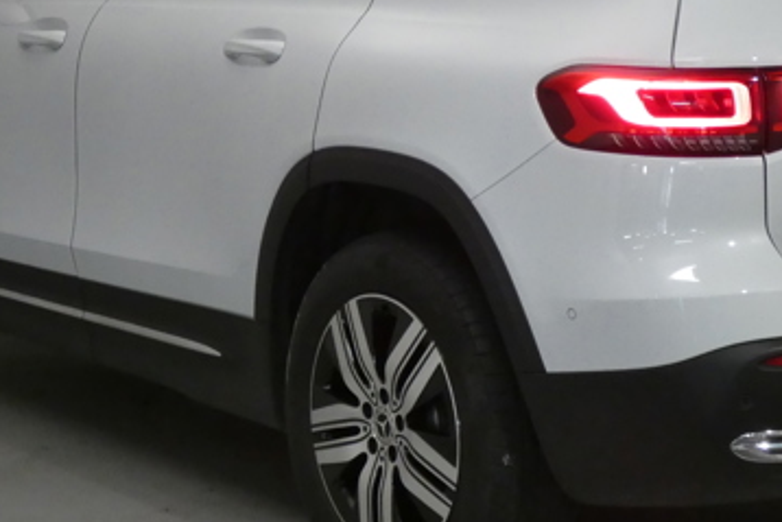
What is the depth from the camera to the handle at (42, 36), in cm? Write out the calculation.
Opposite edges: (18, 33), (66, 36)
Physical size parallel to the image plane ≈ 11.1 cm
Apparent size = √((66 − 18)² + (36 − 33)²) = 48 px
Focal length ≈ 2320 px
Depth = focal length × physical size ÷ apparent size = 2320 × 11.1 ÷ 48 = 536.5 cm
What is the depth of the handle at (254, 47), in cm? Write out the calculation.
Opposite edges: (223, 47), (285, 47)
Physical size parallel to the image plane ≈ 12.3 cm
Apparent size = 285 − 223 = 62 px
Depth = focal length × physical size ÷ apparent size = 2320 × 12.3 ÷ 62 = 460.3 cm
